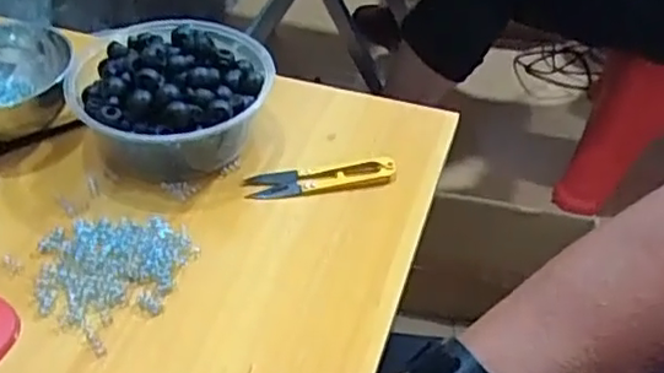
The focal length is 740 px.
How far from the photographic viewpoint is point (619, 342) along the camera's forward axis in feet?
1.041

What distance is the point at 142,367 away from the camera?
41.1 centimetres

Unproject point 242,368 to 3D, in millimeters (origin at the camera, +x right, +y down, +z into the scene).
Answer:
(-51, 104, 416)

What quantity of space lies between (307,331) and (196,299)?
0.071 meters

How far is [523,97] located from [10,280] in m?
1.165

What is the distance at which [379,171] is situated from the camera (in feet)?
1.743

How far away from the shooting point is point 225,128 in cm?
47.9

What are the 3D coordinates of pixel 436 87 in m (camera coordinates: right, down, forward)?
(0.196, -0.185, 1.415)

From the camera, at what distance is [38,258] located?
18.22 inches

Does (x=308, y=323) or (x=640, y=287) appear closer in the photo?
(x=640, y=287)

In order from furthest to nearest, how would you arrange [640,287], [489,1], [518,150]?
[518,150] → [489,1] → [640,287]

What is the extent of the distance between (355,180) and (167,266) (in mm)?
147

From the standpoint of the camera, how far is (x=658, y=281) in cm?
31.8

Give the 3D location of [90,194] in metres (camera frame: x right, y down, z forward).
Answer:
(-0.168, 0.006, 0.510)

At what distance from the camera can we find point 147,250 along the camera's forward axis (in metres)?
0.464

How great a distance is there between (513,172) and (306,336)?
0.975m

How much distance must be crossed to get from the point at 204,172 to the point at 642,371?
1.024 ft

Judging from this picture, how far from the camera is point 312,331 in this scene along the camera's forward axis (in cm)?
43.4

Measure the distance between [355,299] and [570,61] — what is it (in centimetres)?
114.9

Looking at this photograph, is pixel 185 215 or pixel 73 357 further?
pixel 185 215

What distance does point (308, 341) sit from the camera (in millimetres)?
429

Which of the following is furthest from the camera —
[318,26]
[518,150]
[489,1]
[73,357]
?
[318,26]

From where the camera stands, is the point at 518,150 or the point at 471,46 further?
the point at 518,150
